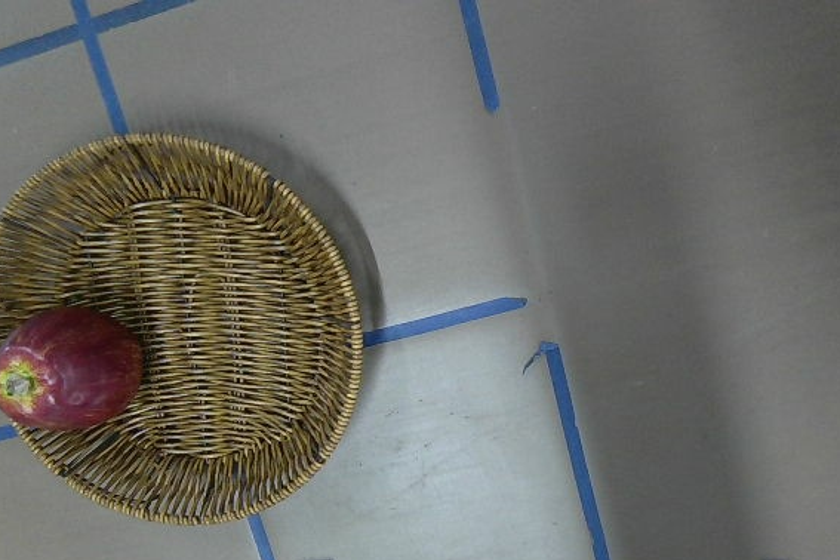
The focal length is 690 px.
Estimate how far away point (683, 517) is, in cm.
48.3
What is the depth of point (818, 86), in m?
0.416
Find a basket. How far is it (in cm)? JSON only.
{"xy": [218, 311], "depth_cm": 46.6}
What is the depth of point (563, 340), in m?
0.462
